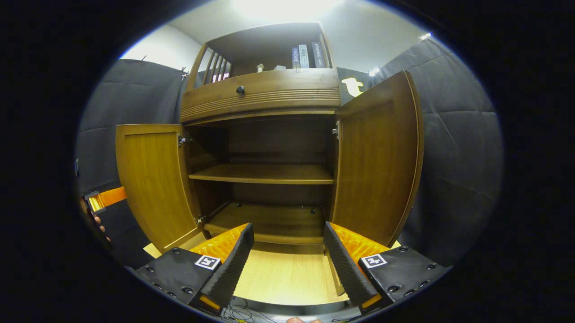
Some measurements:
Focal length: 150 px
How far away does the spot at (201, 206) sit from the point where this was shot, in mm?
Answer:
546 millimetres
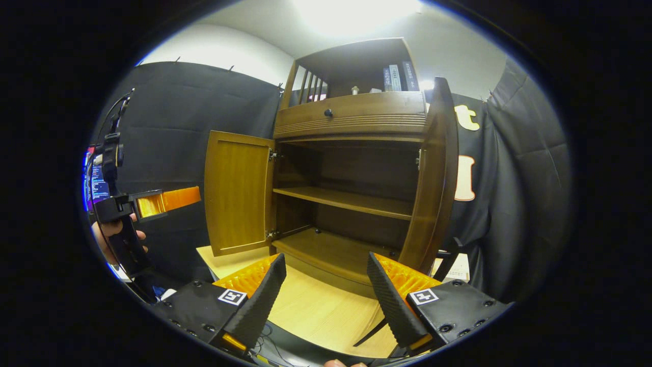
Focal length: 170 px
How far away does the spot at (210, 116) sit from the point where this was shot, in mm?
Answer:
818 millimetres
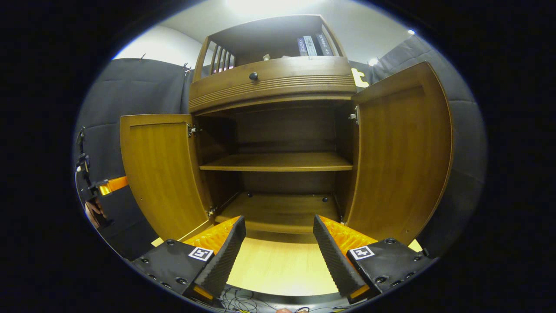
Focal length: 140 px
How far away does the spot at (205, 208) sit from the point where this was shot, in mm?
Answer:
492 millimetres
